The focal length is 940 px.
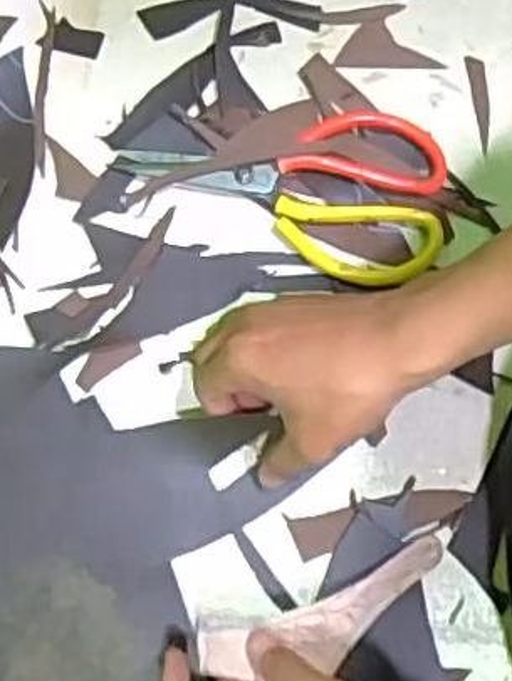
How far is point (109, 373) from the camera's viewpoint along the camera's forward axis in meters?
0.562

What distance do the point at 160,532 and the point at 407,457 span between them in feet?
0.488

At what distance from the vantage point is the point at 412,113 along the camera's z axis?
625 millimetres

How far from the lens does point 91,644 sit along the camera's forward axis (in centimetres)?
52.4

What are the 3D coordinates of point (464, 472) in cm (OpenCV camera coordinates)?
(12.0, 7.4, 56.5)

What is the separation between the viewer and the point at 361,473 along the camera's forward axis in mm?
564

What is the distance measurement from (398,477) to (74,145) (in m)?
0.288

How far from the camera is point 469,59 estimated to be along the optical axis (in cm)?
63.3

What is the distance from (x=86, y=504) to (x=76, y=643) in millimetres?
71

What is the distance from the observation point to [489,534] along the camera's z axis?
0.557m

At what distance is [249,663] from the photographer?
0.488 metres

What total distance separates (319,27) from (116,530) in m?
0.355

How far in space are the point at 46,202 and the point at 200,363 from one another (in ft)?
0.496

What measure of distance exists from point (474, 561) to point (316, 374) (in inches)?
6.30

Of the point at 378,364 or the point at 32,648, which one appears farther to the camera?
the point at 32,648

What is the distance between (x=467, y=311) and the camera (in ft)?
1.441

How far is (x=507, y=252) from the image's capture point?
43.2cm

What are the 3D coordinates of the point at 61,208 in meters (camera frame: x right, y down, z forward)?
(-0.123, -0.084, 0.584)

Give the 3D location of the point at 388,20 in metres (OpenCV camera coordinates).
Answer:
(0.093, -0.224, 0.637)
